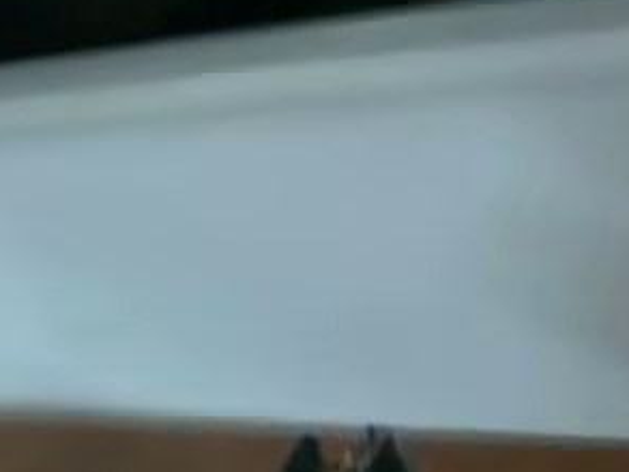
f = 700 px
Comparing the point at (574, 187) and the point at (617, 363), the smaller distance from the camera belongs to the point at (574, 187).
The point at (417, 144) sits 38 cm from the camera.
From the point at (417, 144) to the point at (110, 400) it is 49 cm.
In camera coordinates, the point at (136, 314) has a depth of 58 cm.
The estimated depth of the point at (110, 400) from the camera is 72 cm.
Of the two, the point at (546, 209) and the point at (627, 342), the one nearest the camera is the point at (546, 209).
